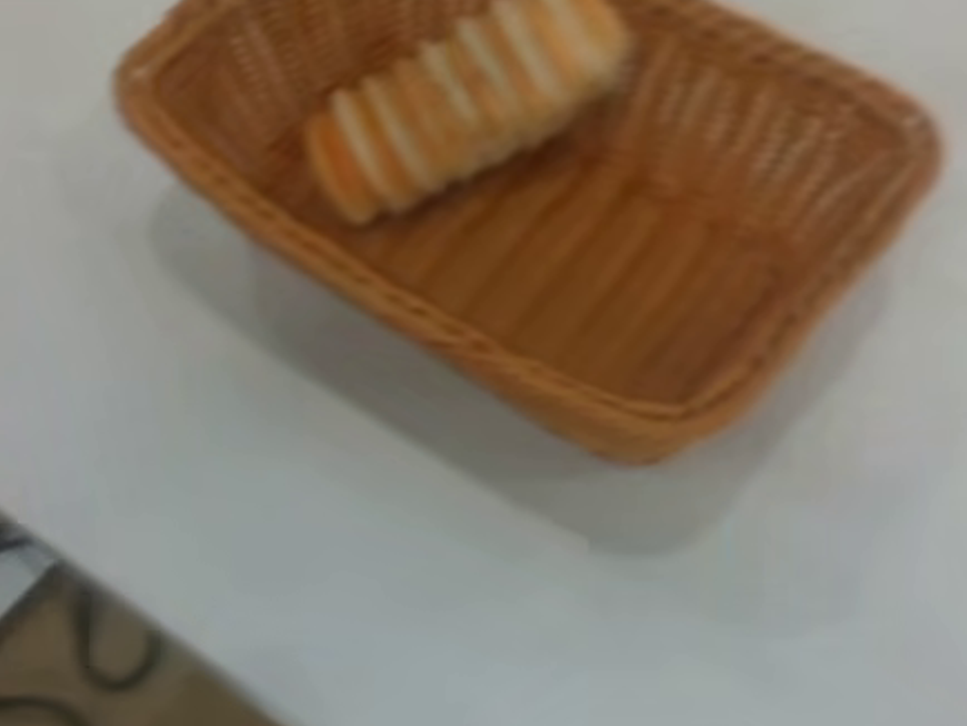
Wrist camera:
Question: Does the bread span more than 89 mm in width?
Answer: No.

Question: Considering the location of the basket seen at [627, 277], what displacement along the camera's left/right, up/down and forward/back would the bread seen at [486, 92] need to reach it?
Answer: Right: 62 mm, then down: 73 mm, then forward: 25 mm.

